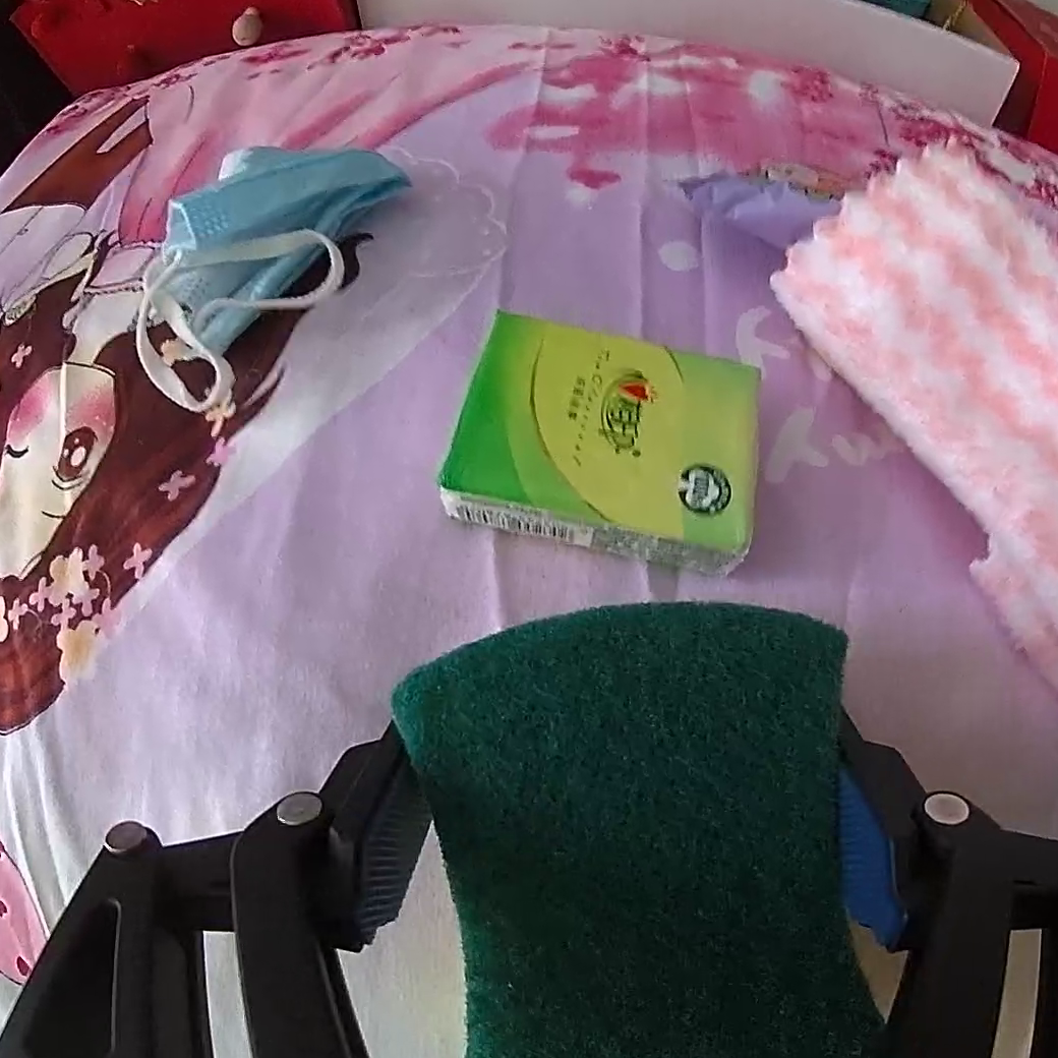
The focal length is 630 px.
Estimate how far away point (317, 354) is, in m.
0.158
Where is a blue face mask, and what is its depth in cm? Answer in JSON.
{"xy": [242, 237], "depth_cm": 14.3}
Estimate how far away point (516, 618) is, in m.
0.133
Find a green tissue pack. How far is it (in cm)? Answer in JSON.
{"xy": [593, 439], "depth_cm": 12.7}
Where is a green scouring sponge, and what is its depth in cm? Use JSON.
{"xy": [632, 775], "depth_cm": 8.6}
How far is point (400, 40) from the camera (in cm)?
25.0
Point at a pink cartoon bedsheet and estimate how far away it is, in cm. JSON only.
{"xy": [90, 605], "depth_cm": 12.5}
